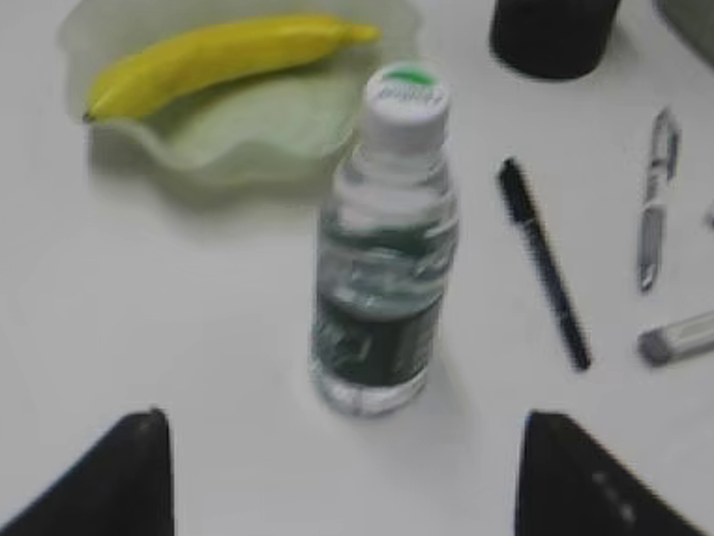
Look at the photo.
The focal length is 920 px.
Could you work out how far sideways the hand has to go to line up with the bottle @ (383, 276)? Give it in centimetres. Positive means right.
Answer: 1.9
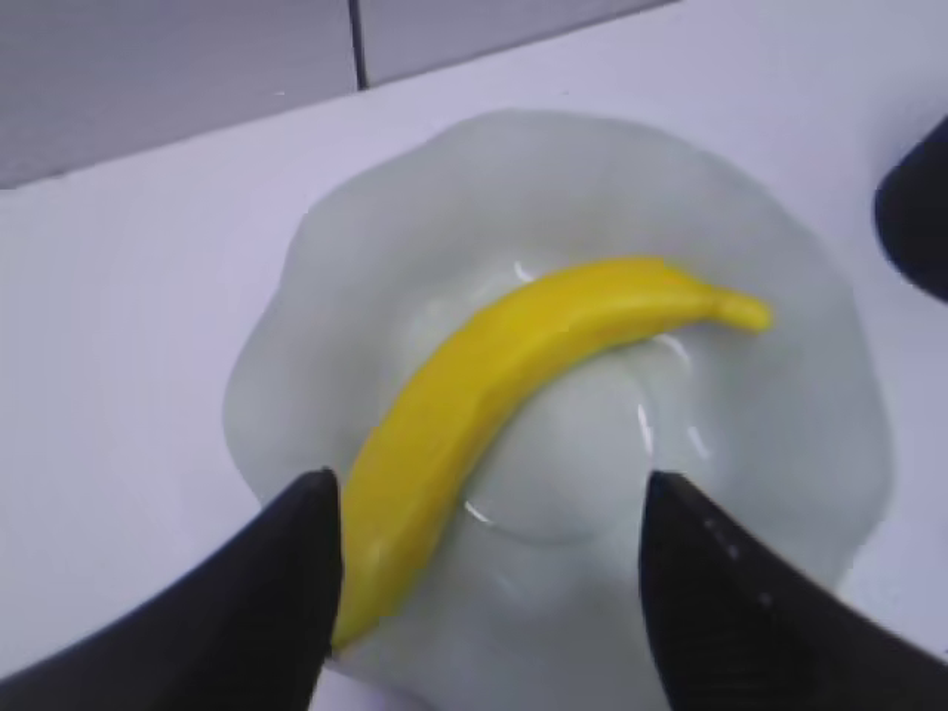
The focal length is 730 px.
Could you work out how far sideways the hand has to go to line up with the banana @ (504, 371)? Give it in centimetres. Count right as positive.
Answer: 0.7
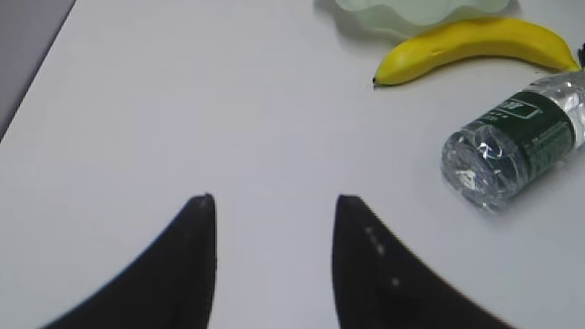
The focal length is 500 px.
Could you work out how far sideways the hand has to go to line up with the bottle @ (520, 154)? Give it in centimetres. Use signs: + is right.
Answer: 17.4
